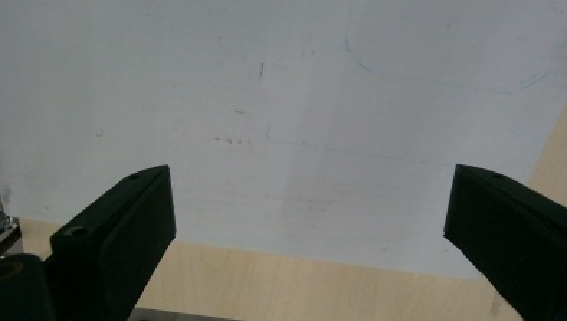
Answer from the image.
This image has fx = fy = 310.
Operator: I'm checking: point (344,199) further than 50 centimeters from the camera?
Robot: no
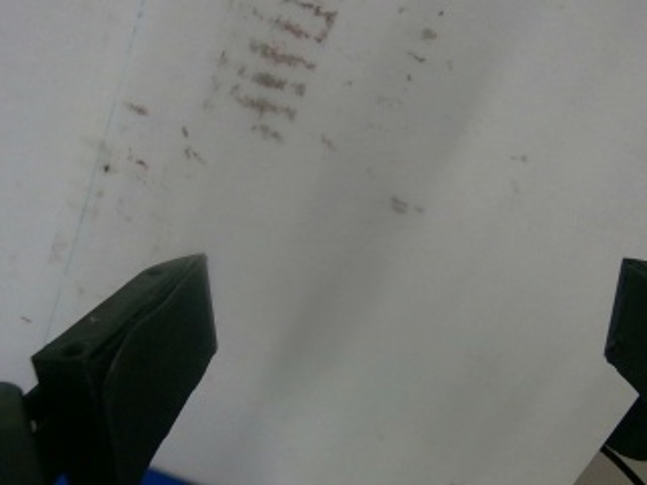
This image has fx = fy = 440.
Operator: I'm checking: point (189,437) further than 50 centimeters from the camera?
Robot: no
